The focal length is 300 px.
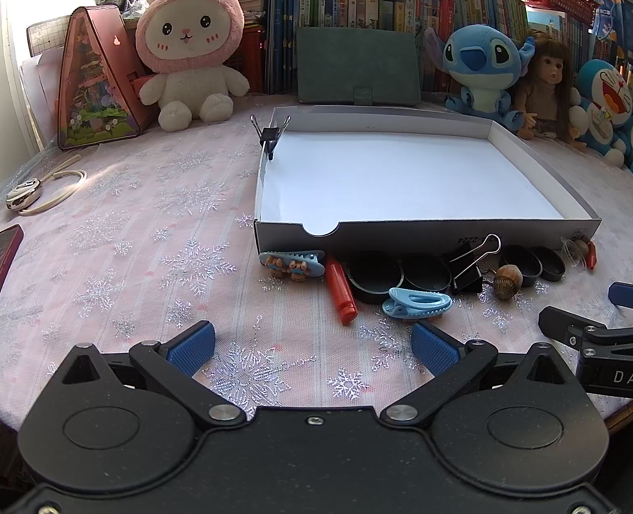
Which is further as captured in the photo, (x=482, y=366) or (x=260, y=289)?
(x=260, y=289)

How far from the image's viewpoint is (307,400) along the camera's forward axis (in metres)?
0.130

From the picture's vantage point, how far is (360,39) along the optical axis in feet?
1.407

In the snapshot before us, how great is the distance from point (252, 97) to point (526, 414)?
1.839 feet

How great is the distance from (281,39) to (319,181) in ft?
1.263

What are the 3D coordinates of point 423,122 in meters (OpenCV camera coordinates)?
(0.143, -0.178, 0.357)

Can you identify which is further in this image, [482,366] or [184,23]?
[184,23]

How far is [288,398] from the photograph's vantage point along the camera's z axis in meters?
0.131

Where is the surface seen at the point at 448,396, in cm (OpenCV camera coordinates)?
(3.2, 3.4, 6.4)

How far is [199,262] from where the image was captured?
0.623 ft

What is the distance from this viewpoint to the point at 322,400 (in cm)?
13.0

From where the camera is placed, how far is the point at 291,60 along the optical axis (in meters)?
0.476

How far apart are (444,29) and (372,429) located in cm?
65.1

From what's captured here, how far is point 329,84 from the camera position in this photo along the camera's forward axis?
45.0 centimetres

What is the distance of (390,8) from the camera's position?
43.5cm

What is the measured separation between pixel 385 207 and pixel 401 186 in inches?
1.58

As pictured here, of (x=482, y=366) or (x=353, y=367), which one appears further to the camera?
(x=353, y=367)

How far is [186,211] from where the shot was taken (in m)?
0.232

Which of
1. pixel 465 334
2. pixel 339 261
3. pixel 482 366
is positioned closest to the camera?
pixel 482 366

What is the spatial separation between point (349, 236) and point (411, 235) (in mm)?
38

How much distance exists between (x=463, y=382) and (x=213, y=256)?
0.169 m

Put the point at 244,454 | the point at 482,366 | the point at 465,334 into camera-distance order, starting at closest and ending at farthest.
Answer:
the point at 244,454 < the point at 482,366 < the point at 465,334

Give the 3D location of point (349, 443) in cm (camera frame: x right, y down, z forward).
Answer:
(0.7, 3.8, 5.3)
